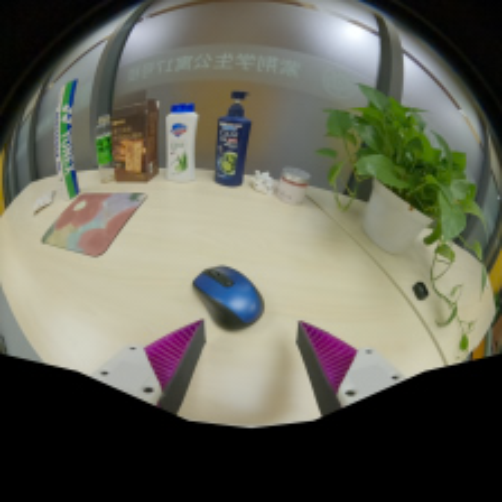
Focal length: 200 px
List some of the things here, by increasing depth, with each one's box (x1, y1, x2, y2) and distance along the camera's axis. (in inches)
- small white object: [336, 347, 406, 406], 2.6 in
- small white object: [92, 345, 161, 406], 2.6 in
- blue computer mouse: [193, 267, 264, 329], 8.1 in
- small white object: [363, 179, 433, 253], 13.1 in
- brown box: [112, 99, 159, 182], 13.3 in
- clear green bottle: [96, 114, 114, 184], 13.4 in
- white bottle: [166, 103, 199, 182], 13.7 in
- dark blue pump bottle: [215, 92, 251, 186], 14.3 in
- small white object: [276, 166, 309, 204], 16.4 in
- small white object: [251, 170, 276, 195], 18.1 in

